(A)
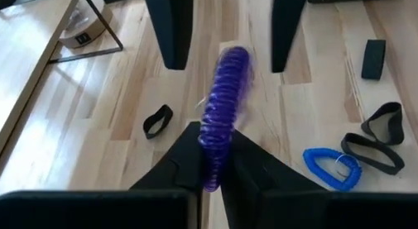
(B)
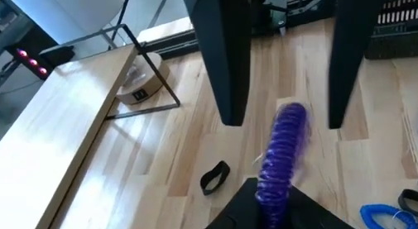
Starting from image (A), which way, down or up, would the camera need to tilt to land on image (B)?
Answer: Up.
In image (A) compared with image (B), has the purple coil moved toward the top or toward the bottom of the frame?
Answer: Toward the top.
